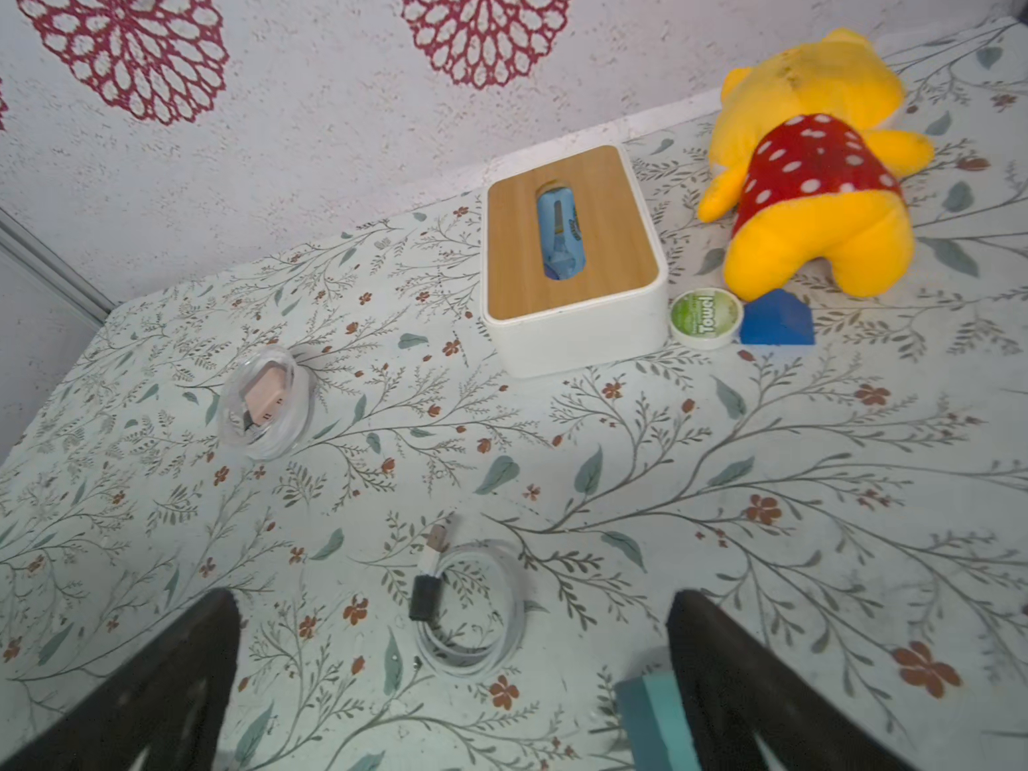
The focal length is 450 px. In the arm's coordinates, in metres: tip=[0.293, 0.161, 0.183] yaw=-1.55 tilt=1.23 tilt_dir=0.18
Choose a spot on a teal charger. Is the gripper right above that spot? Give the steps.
Teal charger: pixel (651, 719)
Spot straight below the gripper: (597, 719)
Offset right in the image ≈ 0.026 m
Offset up in the image ≈ -0.004 m
Image right, in the arm's axes = (cos(yaw), sin(yaw)) = (cos(-1.55), sin(-1.55)) = (0.021, -1.000)
Image up, in the arm's axes = (-sin(yaw), cos(yaw)) = (1.000, 0.021)
Move = offset right × image right + offset up × image up = 0.026 × (0.021, -1.000) + (-0.004) × (1.000, 0.021) = (-0.003, -0.026) m
Target = tip + move = (0.293, 0.161) + (-0.003, -0.026) = (0.290, 0.135) m
Length of the move = √((-0.003)² + (-0.026)²) = 0.026 m
Lined up (within 0.02 m)? 0.026 ≥ 0.02, so no
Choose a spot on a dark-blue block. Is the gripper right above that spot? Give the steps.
Dark-blue block: pixel (774, 320)
Spot straight below the gripper: (597, 719)
Offset right in the image ≈ 0.152 m
Offset up in the image ≈ 0.188 m
Image right, in the arm's axes = (cos(yaw), sin(yaw)) = (cos(-1.55), sin(-1.55)) = (0.021, -1.000)
Image up, in the arm's axes = (-sin(yaw), cos(yaw)) = (1.000, 0.021)
Move = offset right × image right + offset up × image up = 0.152 × (0.021, -1.000) + 0.188 × (1.000, 0.021) = (0.191, -0.148) m
Target = tip + move = (0.293, 0.161) + (0.191, -0.148) = (0.484, 0.013) m
Length of the move = √(0.191² + (-0.148)²) = 0.242 m
Lined up (within 0.02 m)? 0.242 ≥ 0.02, so no
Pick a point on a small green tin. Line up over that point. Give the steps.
Small green tin: pixel (706, 318)
Spot straight below the gripper: (597, 719)
Offset right in the image ≈ 0.116 m
Offset up in the image ≈ 0.204 m
Image right, in the arm's axes = (cos(yaw), sin(yaw)) = (cos(-1.55), sin(-1.55)) = (0.021, -1.000)
Image up, in the arm's axes = (-sin(yaw), cos(yaw)) = (1.000, 0.021)
Move = offset right × image right + offset up × image up = 0.116 × (0.021, -1.000) + 0.204 × (1.000, 0.021) = (0.206, -0.112) m
Target = tip + move = (0.293, 0.161) + (0.206, -0.112) = (0.499, 0.049) m
Length of the move = √(0.206² + (-0.112)²) = 0.234 m
Lined up before moving (within 0.02 m)? 0.234 ≥ 0.02, so no
